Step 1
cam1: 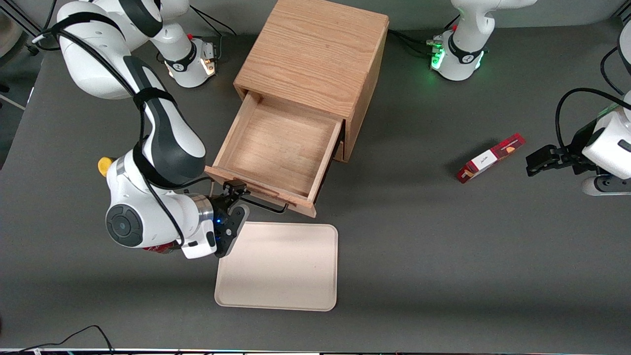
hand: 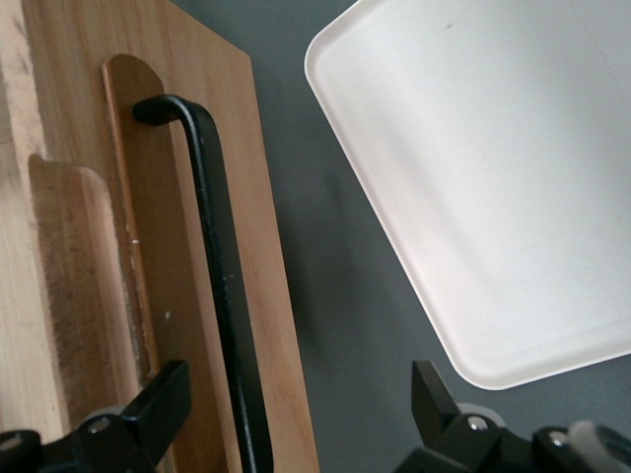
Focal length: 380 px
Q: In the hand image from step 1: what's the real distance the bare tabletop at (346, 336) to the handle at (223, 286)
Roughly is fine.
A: About 29 cm
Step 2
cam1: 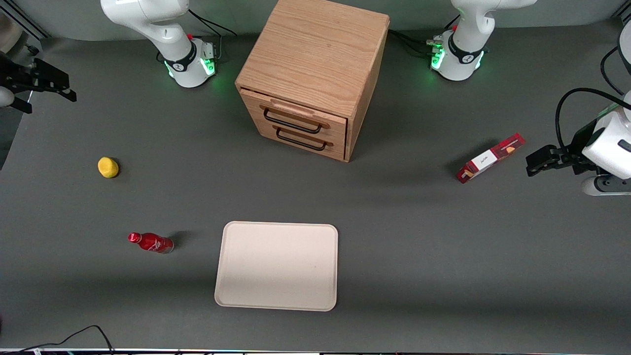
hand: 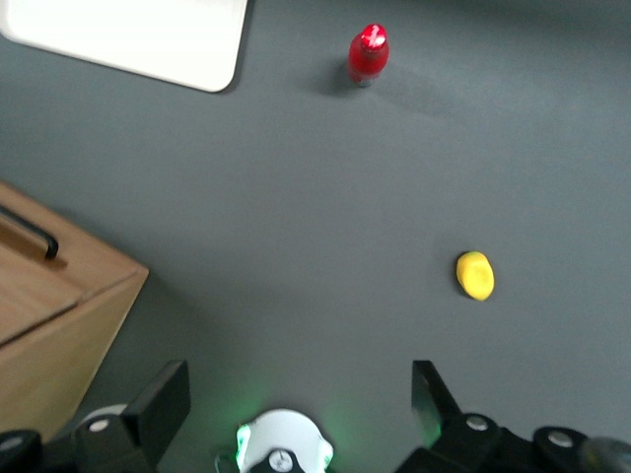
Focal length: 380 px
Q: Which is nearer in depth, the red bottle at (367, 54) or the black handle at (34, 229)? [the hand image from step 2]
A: The red bottle
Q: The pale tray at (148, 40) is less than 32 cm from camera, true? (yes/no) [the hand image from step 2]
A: No
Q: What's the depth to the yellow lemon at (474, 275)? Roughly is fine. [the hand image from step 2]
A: About 62 cm
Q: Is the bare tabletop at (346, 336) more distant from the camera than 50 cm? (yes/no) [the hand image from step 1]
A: No
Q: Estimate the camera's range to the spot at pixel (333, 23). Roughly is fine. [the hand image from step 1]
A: About 38 cm
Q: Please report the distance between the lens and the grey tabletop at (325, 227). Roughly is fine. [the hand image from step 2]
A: About 66 cm
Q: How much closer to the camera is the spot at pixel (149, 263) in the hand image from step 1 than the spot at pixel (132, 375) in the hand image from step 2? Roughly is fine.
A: 60 cm
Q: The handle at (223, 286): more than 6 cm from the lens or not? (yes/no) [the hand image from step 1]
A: Yes
